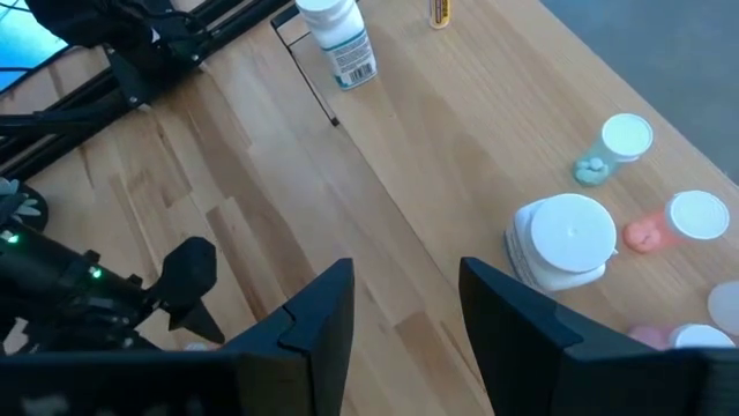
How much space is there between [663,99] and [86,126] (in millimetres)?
1556

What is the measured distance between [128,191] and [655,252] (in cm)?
59.1

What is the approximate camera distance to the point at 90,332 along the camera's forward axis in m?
0.262

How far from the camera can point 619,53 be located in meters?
1.296

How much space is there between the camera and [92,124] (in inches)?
20.99

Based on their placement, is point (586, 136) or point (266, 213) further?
point (266, 213)

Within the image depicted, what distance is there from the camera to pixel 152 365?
0.114 ft

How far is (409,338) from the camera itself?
0.397m

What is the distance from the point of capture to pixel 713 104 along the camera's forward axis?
3.933 feet

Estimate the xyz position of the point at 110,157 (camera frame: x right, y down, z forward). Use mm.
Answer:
(-383, -73, 530)

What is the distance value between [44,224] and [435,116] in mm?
564

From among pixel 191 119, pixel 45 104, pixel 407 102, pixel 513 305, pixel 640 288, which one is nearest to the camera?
pixel 513 305

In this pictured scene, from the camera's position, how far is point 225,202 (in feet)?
1.568

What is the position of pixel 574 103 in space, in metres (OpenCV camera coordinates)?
(0.148, -0.079, 0.280)

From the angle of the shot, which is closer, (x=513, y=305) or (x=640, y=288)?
(x=513, y=305)

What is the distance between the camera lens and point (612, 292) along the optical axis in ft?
0.797

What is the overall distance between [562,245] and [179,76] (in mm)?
556

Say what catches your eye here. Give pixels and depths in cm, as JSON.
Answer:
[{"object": "wide white bottle", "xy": [565, 240], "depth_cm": 18.0}, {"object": "labelled white bottle", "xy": [341, 39], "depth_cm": 26.5}, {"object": "green-tinted vial", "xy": [613, 147], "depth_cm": 20.7}]
